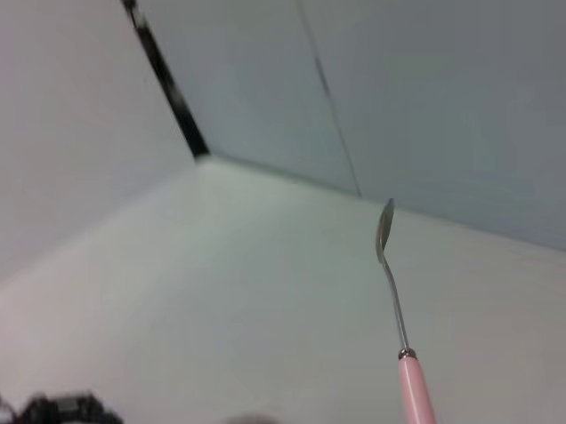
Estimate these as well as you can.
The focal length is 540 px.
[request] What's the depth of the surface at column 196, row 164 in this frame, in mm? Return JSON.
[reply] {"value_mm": 964}
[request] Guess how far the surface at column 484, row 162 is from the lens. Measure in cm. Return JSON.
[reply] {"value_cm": 53.3}
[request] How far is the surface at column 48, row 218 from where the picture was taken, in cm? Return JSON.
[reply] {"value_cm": 86.5}
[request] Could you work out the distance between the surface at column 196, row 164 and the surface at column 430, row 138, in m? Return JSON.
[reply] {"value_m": 0.505}
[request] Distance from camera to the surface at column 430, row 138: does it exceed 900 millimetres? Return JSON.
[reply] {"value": false}
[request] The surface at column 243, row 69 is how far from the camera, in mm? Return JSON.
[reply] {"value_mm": 756}
